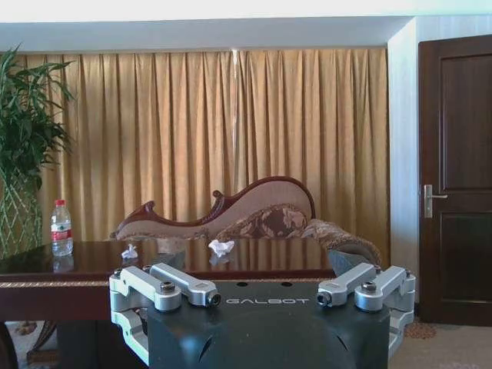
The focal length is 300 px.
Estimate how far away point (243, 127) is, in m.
3.058
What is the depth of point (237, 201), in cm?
255.3
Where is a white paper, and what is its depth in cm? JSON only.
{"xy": [221, 249], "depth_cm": 110.0}
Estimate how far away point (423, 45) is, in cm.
215.4
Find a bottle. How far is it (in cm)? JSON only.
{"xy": [62, 244], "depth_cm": 111.2}
